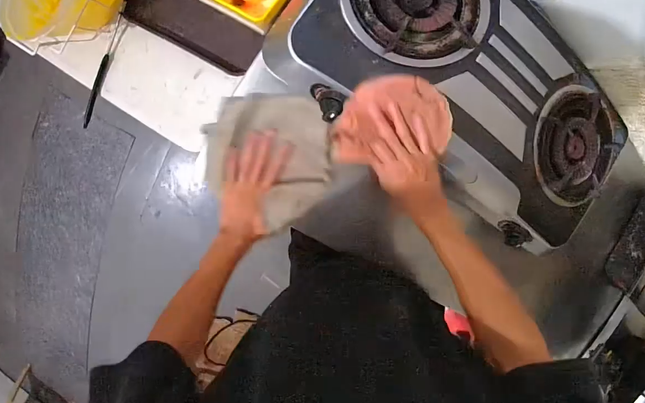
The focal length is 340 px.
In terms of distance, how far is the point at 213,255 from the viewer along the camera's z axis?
49.0 centimetres

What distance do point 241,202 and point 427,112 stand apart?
315 millimetres

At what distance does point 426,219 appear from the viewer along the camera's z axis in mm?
466

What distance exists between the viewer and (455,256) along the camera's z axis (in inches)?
17.16

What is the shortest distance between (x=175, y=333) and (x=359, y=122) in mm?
393

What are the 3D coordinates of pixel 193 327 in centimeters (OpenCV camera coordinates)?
(-18.8, 17.4, 43.4)

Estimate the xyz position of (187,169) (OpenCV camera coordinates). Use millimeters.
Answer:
(-561, -133, 1324)

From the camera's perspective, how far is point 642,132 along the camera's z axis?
51.4 centimetres

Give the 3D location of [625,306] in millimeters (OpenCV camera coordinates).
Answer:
(896, 312, 674)

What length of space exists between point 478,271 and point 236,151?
400 millimetres

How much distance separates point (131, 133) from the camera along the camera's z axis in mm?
1250

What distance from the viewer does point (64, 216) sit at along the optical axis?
1326mm

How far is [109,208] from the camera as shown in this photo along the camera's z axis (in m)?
1.315

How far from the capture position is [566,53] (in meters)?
0.446

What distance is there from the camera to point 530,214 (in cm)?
53.1

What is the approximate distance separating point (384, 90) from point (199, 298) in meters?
0.390
